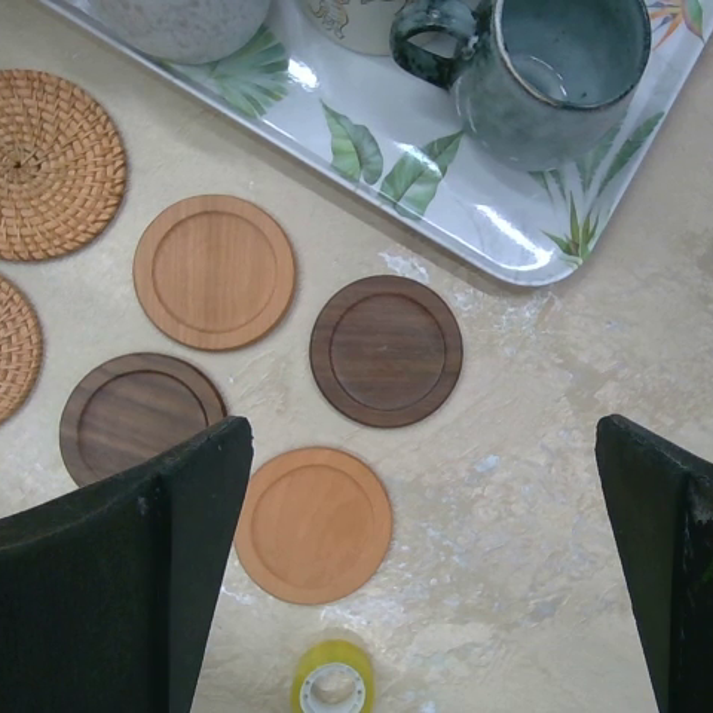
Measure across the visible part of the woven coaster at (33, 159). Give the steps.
Physical size ≈ 10.6 cm
Edge pixels: (34, 72), (34, 259)
Size in the image = 259 − 72 = 187 px
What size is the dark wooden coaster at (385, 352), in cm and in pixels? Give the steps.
Physical size ≈ 8.9 cm
Edge pixels: (311, 352), (462, 352)
Size in the image = 462 − 311 = 151 px
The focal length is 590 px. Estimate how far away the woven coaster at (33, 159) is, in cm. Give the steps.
Depth = focal length × physical size ÷ size in the image = 590 × 10.6 ÷ 187 = 33.4 cm
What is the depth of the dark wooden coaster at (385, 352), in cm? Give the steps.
Depth = focal length × physical size ÷ size in the image = 590 × 8.9 ÷ 151 = 34.8 cm
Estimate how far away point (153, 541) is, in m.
0.097
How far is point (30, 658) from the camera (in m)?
0.068
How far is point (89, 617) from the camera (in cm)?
7.9
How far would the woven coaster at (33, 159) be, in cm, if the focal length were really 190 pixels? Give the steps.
Depth = focal length × physical size ÷ size in the image = 190 × 10.6 ÷ 187 = 10.8 cm
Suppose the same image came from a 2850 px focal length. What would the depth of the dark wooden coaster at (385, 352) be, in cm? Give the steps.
Depth = focal length × physical size ÷ size in the image = 2850 × 8.9 ÷ 151 = 168.0 cm
